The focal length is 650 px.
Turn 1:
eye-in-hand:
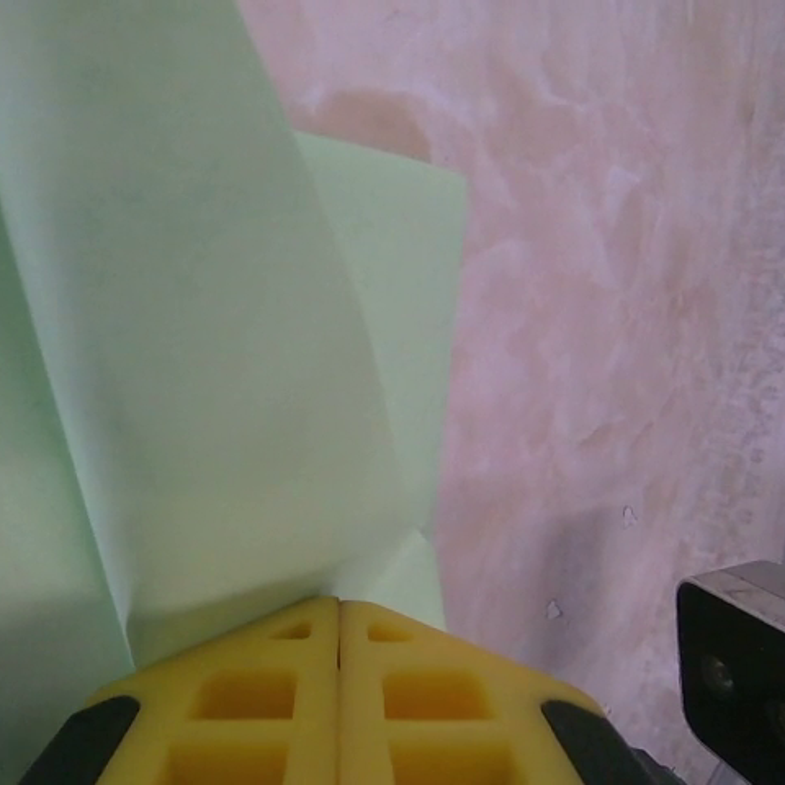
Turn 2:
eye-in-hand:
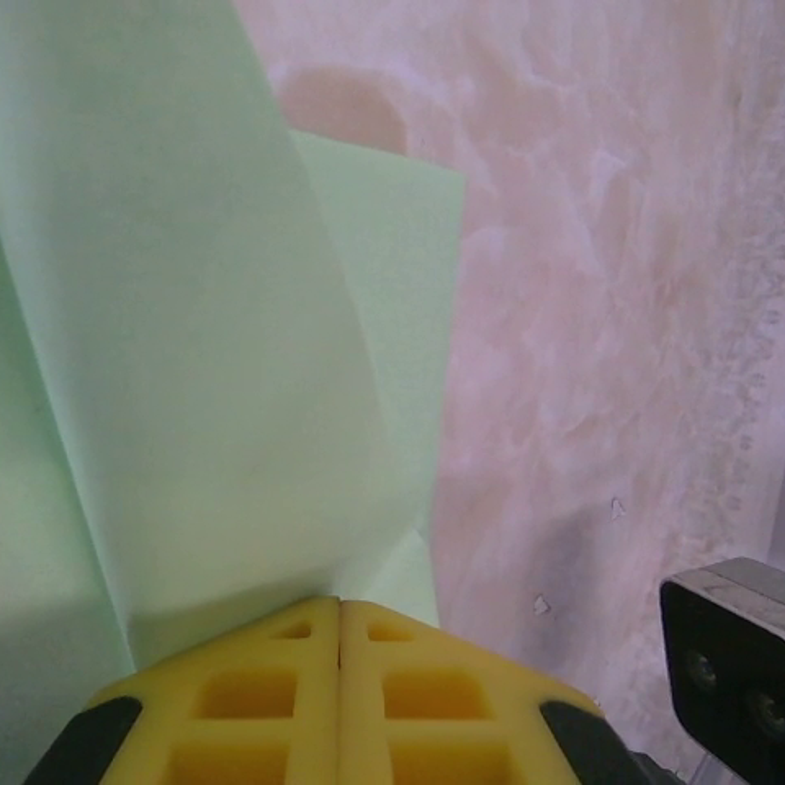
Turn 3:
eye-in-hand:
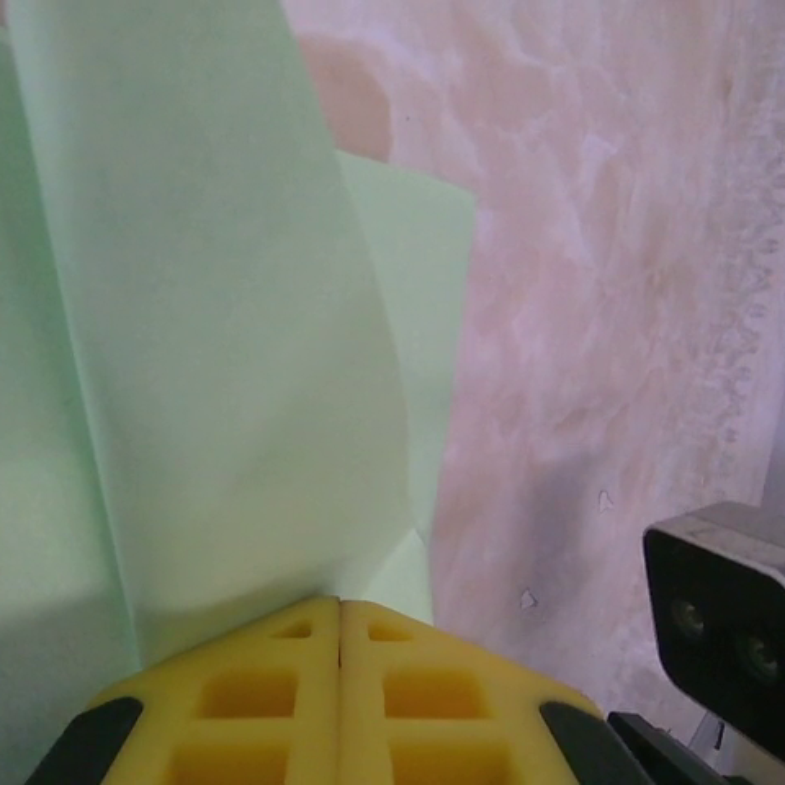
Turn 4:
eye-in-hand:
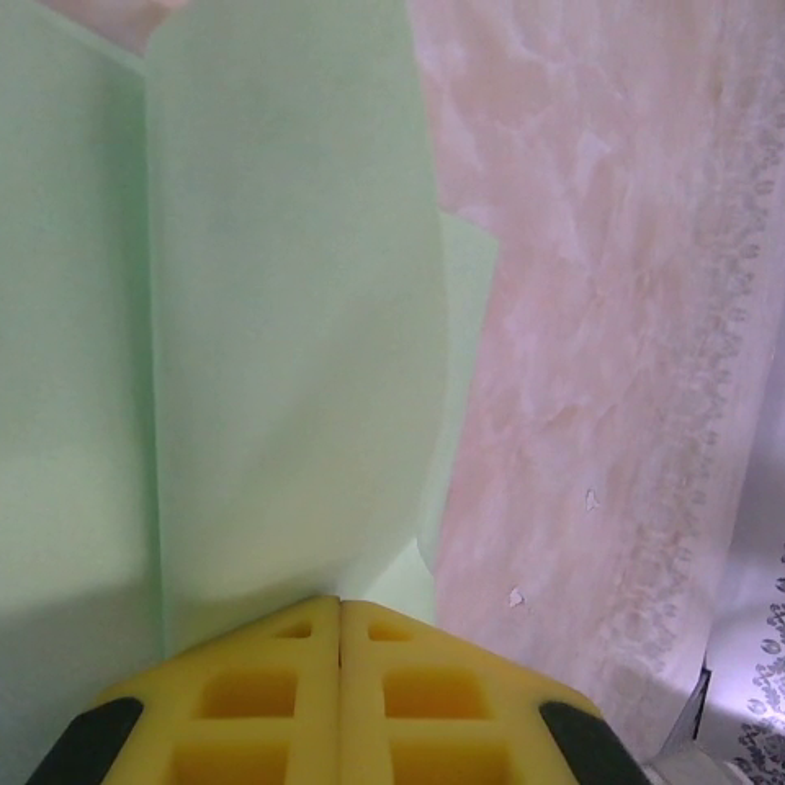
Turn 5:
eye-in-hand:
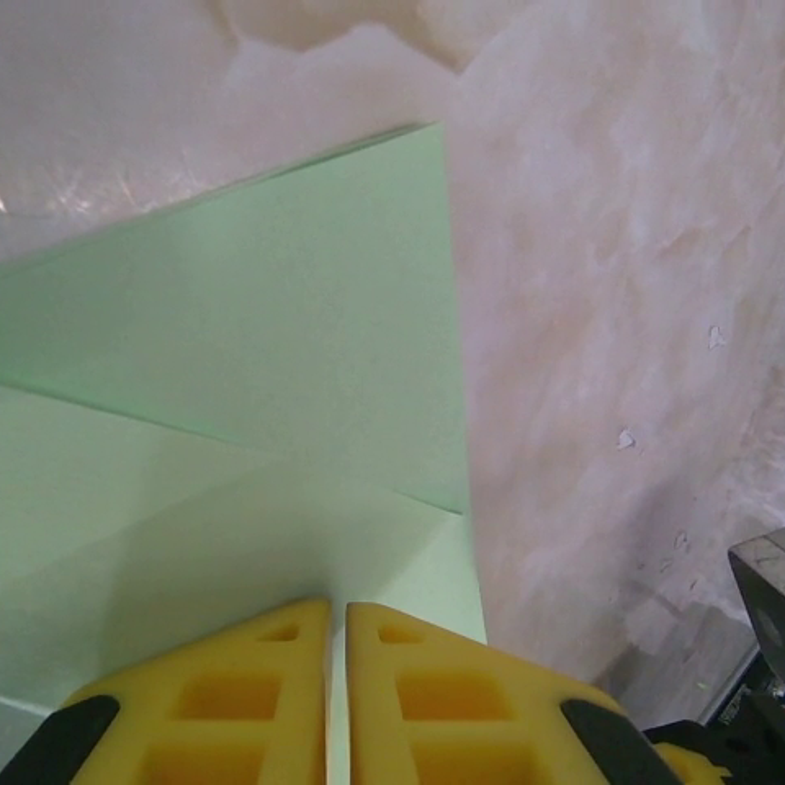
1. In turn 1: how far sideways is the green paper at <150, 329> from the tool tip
Left 1.9 cm.
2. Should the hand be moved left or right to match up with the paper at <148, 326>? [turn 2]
Left.
